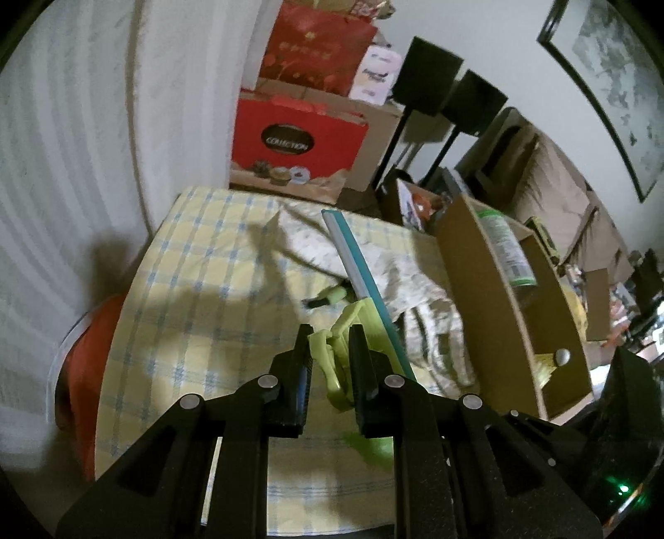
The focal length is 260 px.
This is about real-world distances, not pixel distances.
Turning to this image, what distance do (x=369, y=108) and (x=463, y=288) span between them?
0.47 m

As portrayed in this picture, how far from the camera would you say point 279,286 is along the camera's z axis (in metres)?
0.27

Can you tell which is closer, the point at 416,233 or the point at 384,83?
the point at 416,233

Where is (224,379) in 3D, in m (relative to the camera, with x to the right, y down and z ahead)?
(-0.092, 0.098, 0.195)

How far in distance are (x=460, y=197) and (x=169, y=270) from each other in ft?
1.35

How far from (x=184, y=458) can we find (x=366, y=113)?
658mm

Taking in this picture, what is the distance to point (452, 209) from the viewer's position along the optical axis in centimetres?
37.3

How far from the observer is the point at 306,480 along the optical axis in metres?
0.16

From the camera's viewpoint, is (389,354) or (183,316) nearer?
(389,354)

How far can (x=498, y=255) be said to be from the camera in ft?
0.97

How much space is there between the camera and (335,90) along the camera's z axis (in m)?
0.50

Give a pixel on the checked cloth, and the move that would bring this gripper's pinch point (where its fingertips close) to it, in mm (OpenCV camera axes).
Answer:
(186, 270), offset (-153, -32, 115)

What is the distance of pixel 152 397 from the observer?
162 mm

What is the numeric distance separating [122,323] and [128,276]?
0.19 metres

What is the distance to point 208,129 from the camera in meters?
0.34

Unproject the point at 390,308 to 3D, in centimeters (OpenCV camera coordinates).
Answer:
(6.0, 4.1, 24.8)

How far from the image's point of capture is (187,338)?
0.673ft

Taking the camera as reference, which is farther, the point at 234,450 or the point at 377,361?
the point at 377,361

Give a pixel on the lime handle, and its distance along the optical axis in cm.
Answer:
(332,365), 11.4 cm
